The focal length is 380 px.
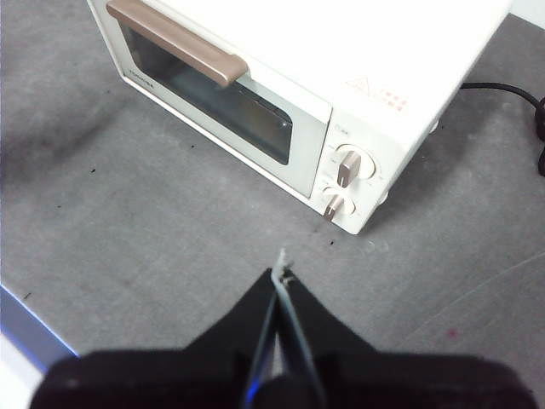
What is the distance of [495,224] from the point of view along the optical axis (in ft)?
1.543

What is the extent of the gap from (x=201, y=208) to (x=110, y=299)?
138 mm

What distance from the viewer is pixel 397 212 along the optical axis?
1.543 ft

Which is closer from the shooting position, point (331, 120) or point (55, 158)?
point (331, 120)

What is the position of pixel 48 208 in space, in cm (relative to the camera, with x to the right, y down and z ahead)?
(-26.8, 0.6, 44.7)

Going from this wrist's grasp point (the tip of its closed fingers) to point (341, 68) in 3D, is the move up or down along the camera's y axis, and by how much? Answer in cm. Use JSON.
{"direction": "up", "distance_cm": 13.0}

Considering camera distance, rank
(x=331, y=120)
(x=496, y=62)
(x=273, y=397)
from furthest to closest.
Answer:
(x=496, y=62), (x=331, y=120), (x=273, y=397)

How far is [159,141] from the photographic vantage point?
0.496m

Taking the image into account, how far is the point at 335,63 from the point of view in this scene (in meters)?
0.298

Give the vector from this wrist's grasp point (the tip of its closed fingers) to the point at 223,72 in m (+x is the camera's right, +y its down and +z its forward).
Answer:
(-0.043, -0.128, 0.166)

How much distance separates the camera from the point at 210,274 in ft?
1.394

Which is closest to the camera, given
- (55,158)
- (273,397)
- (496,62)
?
(273,397)

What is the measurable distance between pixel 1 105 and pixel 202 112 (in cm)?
28.5

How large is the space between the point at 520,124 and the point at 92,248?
58.0cm

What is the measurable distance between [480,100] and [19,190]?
0.620 m

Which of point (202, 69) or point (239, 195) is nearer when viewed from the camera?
point (202, 69)

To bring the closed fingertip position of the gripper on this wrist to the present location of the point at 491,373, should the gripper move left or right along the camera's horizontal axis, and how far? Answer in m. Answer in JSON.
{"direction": "right", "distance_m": 0.031}

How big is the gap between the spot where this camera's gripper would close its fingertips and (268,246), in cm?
31.1

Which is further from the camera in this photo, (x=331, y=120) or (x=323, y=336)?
(x=331, y=120)

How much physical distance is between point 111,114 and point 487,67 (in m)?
0.550

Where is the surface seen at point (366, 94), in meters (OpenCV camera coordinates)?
(0.065, -0.081, 0.287)

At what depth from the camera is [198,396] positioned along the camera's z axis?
5.3cm

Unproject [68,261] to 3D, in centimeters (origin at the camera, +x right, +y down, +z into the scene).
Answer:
(-23.1, 6.3, 42.3)

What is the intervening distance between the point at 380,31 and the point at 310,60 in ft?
0.224

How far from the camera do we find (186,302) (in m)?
0.411

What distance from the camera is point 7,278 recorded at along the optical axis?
1.348ft

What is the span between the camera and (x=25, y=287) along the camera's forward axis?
1.339 ft
